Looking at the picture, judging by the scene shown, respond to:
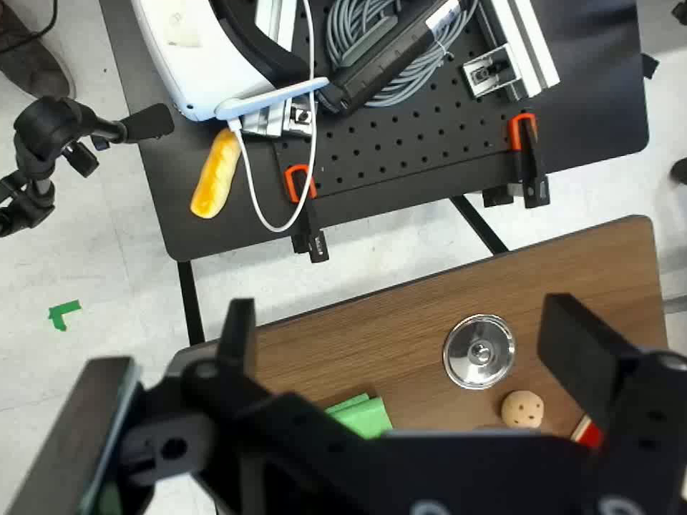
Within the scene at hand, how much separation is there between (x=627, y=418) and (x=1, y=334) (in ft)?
4.637

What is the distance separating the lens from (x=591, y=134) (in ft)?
2.178

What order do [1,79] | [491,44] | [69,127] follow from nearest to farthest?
1. [69,127]
2. [491,44]
3. [1,79]

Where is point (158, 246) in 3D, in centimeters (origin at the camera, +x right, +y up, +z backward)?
(-44.8, 2.7, -124.3)

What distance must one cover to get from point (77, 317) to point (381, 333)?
35.73 inches

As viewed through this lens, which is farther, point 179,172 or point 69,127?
point 179,172

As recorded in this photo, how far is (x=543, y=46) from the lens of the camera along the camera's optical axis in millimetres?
593

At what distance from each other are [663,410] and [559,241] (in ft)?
2.035

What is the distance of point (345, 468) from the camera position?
0.257 feet

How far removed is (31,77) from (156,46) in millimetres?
862

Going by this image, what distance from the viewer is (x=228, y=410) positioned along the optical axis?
0.097 m

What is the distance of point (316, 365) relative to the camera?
632 millimetres

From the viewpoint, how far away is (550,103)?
64.6 cm

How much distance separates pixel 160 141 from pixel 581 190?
1250 millimetres

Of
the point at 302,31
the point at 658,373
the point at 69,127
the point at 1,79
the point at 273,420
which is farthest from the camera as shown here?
the point at 1,79

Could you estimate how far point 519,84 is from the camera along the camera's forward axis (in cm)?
60.7

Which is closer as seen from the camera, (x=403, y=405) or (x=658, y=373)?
(x=658, y=373)

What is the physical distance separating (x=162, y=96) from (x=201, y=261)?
0.764 metres

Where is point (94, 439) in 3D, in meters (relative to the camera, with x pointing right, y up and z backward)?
(-0.043, -0.032, -0.089)

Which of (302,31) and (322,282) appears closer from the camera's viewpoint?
(302,31)

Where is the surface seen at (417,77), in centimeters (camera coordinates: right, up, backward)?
(8.1, 19.9, -58.6)

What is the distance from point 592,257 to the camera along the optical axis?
69.0cm

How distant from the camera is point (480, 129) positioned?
623 mm
